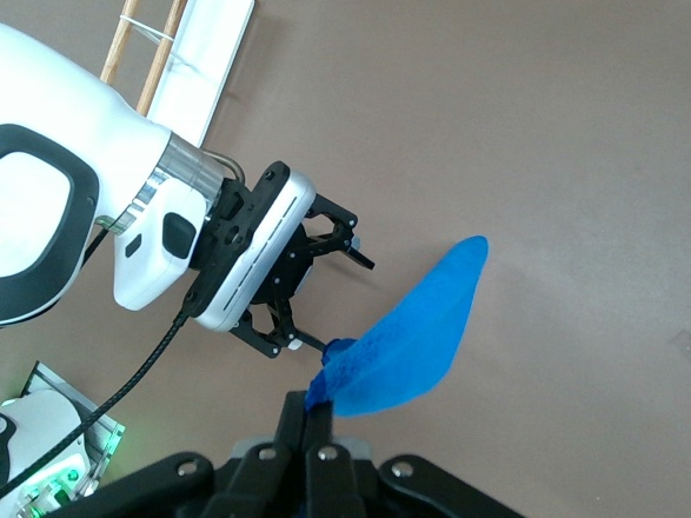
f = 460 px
distance camera the towel located at 416,339
roughly 18.3 centimetres

For this image, determine the depth of pixel 393,280.
roughly 58.2 centimetres

Which of pixel 152,134 and the rack located at 203,58 is at the front, depth-wise?
pixel 152,134

Using depth, how far is the towel located at 416,339 from pixel 152,134?
roughly 24.3 centimetres

